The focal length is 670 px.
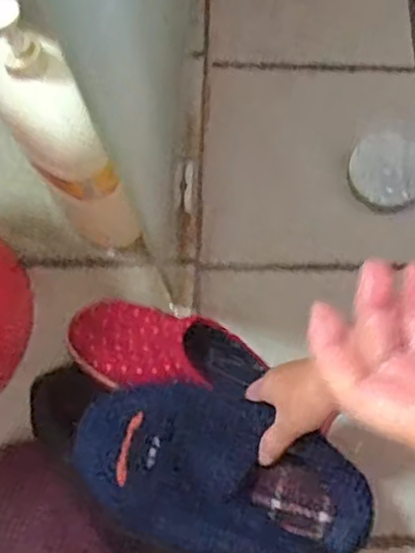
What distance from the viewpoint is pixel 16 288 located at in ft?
2.499

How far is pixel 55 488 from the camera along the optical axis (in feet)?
2.210

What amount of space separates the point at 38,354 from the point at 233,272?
0.229 meters

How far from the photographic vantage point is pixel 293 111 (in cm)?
88.8

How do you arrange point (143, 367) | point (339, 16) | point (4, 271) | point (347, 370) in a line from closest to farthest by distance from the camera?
point (347, 370)
point (143, 367)
point (4, 271)
point (339, 16)

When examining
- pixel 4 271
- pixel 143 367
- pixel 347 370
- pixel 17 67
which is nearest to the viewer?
pixel 347 370

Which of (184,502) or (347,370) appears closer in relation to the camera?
(347,370)

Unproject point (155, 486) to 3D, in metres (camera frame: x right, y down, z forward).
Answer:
(-0.041, 0.177, 0.597)

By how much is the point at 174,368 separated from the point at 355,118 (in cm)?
45.1

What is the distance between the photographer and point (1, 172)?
84.4 cm

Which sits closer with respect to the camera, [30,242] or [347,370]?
[347,370]

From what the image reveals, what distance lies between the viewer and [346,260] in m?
0.802

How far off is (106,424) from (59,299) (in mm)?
201

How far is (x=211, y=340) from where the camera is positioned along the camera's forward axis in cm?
68.2

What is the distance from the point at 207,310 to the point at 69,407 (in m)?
0.183

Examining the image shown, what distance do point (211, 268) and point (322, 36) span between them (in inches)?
17.27

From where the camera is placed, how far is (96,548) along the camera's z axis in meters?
0.656

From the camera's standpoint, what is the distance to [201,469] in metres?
0.597

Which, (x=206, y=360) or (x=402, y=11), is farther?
(x=402, y=11)

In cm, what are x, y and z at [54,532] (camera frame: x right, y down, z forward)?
(-13.6, 23.1, 65.8)

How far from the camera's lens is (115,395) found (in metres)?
0.640

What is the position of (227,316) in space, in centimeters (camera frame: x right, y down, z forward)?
(2.5, 4.4, 78.4)

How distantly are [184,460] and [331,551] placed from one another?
0.144 meters
